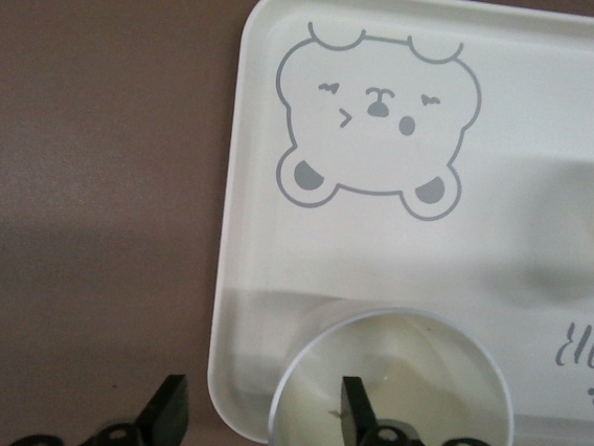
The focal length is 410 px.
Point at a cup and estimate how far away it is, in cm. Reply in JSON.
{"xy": [430, 379], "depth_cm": 17.4}
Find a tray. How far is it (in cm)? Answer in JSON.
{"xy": [426, 151], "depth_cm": 20.4}
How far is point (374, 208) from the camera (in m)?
0.205
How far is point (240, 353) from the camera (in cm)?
20.4
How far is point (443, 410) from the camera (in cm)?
15.9
